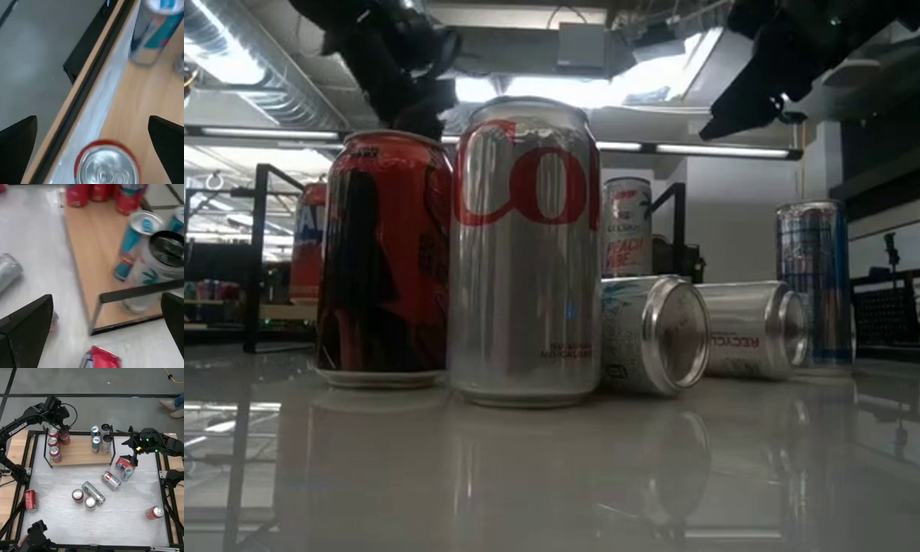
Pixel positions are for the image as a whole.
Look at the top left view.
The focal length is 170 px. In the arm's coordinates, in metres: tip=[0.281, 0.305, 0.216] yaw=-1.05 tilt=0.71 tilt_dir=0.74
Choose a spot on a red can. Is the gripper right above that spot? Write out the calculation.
Red can: pixel (107, 164)
Going straight down, the gripper lands at: (102, 140)
Offset right in the picture ~ 0.008 m
Offset up in the picture ~ -0.029 m
Picture right, in the arm's axes = (cos(yaw), sin(yaw)) = (cos(-1.05), sin(-1.05)) = (0.498, -0.867)
Picture up, in the arm's axes = (-sin(yaw), cos(yaw)) = (0.867, 0.498)
Move = offset right * picture right + offset up * picture up = 0.008 * (0.498, -0.867) + (-0.029) * (0.867, 0.498) = (-0.021, -0.021) m
Goal = tip + move = (0.281, 0.305) + (-0.021, -0.021) = (0.260, 0.284) m
Distance to move = sqrt((-0.021)**2 + (-0.021)**2) = 0.030 m
Lined up (within 0.02 m)? 0.030 >= 0.02, so no
